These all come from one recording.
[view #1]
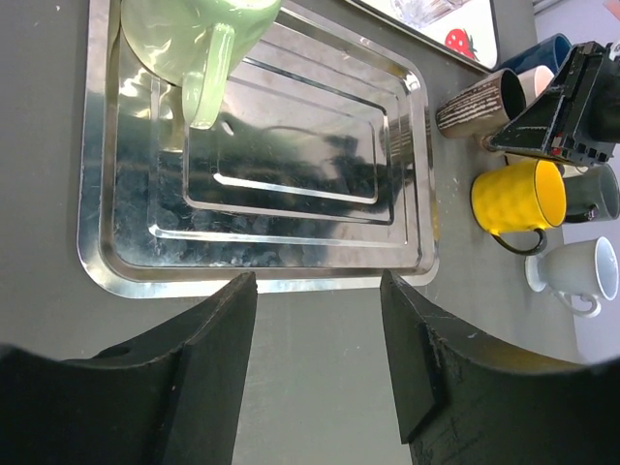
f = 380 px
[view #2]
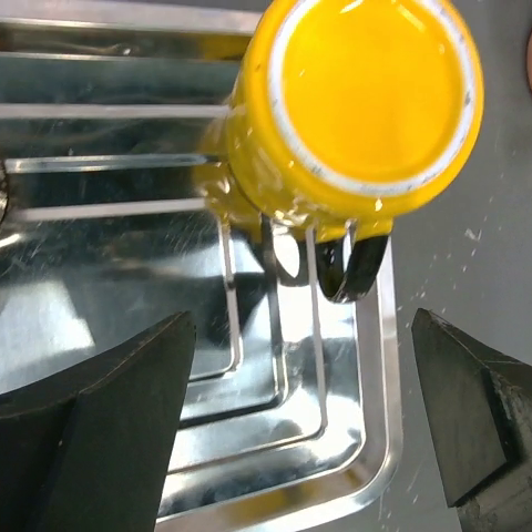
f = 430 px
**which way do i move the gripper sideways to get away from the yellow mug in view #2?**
Left.

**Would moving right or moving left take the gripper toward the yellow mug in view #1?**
Right.

